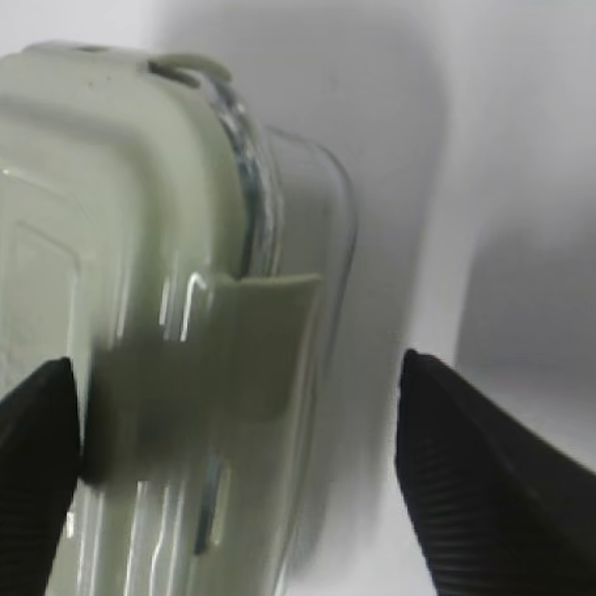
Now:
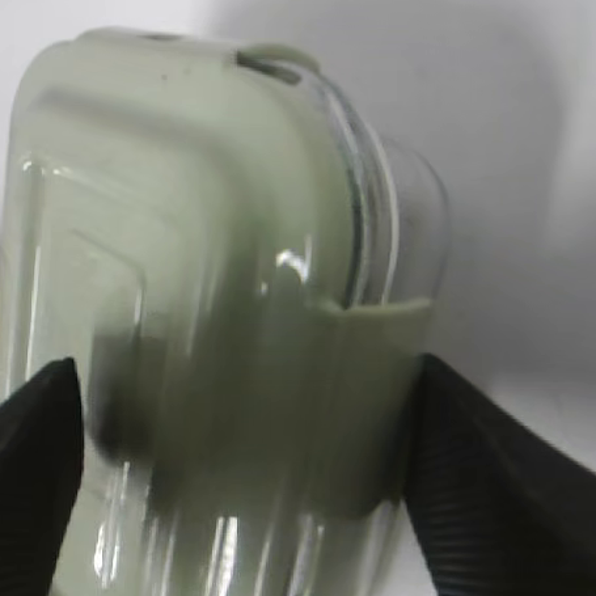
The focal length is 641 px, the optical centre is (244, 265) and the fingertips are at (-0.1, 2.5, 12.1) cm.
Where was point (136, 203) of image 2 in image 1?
[69, 196]
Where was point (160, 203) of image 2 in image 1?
[87, 196]
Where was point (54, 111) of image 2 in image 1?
[3, 117]
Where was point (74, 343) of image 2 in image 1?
[22, 328]
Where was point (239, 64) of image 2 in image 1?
[150, 72]
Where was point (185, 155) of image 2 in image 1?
[106, 152]
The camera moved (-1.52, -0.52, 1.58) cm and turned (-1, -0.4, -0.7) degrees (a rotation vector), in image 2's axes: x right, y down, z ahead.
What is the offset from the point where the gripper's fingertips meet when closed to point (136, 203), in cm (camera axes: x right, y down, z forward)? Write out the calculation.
Match in image 1: (69, 196)
Lens distortion: small
Corrected for the turn = (69, 196) rotated by (1, 0.4, 0.7) degrees = (74, 183)
Shift in x = 74 − 136 = -62 px
Pixels from centre = 74 − 244 = -170 px
Depth = (focal length × move right − pixels from centre × move ahead) / shift = (641 × (-1.52) − (-170) × 1.58) / (-62) = (-974.32 − (-268.6)) / (-62) = -705.72 / (-62) = 11.4 cm
Right of the camera = (x − centre x) × depth / focal length = (136 − 244) × 11.4 / 641 = -1.9 cm
Down from the camera = (y − centre y) × depth / focal length = (203 − 265) × 11.4 / 641 = -1.1 cm
From the fingertips = (right, down, depth) − fingertips = (-1.9, -1.1, 11.4) − (-0.1, 2.5, 12.1) = (-1.8, -3.6, -0.7) cm
Between the fingers? no
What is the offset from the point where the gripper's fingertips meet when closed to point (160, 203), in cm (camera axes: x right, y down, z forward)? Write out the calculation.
Match in image 1: (87, 196)
Lens distortion: small
Corrected for the turn = (87, 196) rotated by (1, 0.4, 0.7) degrees = (92, 183)
Shift in x = 92 − 160 = -68 px
Pixels from centre = 92 − 244 = -152 px
Depth = (focal length × move right − pixels from centre × move ahead) / shift = (641 × (-1.52) − (-152) × 1.58) / (-68) = (-974.32 − (-240.16)) / (-68) = -734.16 / (-68) = 10.8 cm
Right of the camera = (x − centre x) × depth / focal length = (160 − 244) × 10.8 / 641 = -1.4 cm
Down from the camera = (y − centre y) × depth / focal length = (203 − 265) × 10.8 / 641 = -1.0 cm
From the fingertips = (right, down, depth) − fingertips = (-1.4, -1.0, 10.8) − (-0.1, 2.5, 12.1) = (-1.3, -3.5, -1.3) cm
Between the fingers? no
